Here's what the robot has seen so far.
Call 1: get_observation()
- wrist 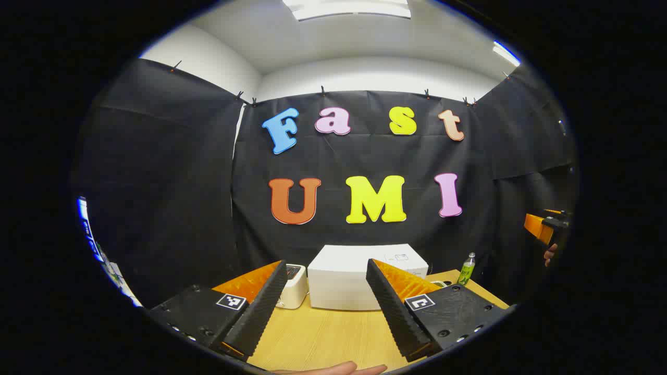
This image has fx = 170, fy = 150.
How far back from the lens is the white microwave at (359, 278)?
43.9cm.

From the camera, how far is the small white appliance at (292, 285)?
46.3cm.

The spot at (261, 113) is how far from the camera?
99.2cm.

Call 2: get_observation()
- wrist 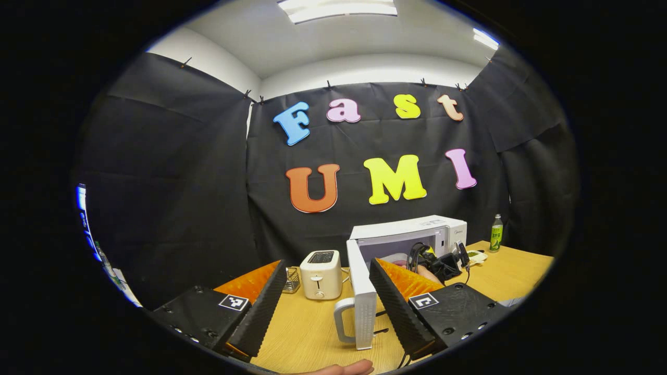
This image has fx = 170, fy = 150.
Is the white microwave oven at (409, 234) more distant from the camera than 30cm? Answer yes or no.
Yes.

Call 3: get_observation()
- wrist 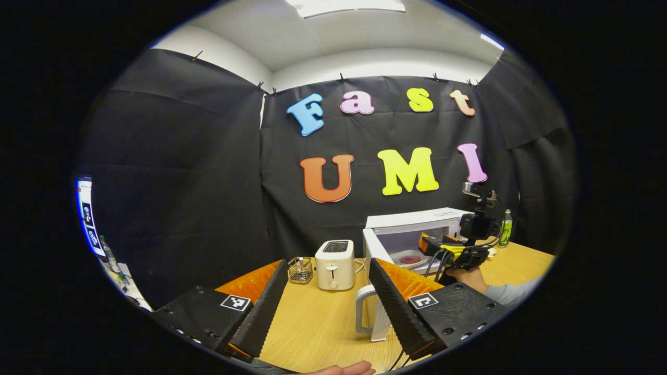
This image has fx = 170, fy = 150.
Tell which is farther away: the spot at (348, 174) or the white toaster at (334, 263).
The spot at (348, 174).

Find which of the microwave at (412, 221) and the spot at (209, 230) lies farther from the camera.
The spot at (209, 230).

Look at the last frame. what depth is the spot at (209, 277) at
52.0cm.

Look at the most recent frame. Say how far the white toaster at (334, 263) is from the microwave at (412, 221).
29.1cm.

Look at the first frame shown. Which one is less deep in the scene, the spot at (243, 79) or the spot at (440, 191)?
The spot at (440, 191).

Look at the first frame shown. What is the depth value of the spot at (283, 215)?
91.5cm.

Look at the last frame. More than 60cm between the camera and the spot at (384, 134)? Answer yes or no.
Yes.

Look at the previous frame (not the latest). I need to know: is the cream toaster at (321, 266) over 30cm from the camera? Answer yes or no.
Yes.

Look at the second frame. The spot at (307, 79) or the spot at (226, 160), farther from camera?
The spot at (307, 79).

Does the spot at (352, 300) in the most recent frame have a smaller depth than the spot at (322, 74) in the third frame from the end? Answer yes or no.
Yes.

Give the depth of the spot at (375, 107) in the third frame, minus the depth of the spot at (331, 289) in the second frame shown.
50.4cm.

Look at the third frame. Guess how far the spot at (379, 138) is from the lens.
91.5cm.

